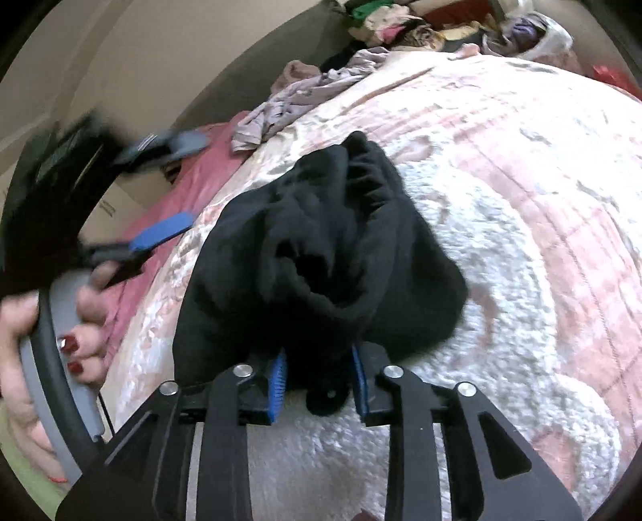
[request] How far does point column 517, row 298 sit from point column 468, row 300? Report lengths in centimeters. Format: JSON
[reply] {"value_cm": 2.6}
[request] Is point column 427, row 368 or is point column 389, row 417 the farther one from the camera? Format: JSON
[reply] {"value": "point column 427, row 368"}
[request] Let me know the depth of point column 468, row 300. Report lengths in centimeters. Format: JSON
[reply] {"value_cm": 10.2}
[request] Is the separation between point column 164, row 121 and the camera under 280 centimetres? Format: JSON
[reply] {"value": true}
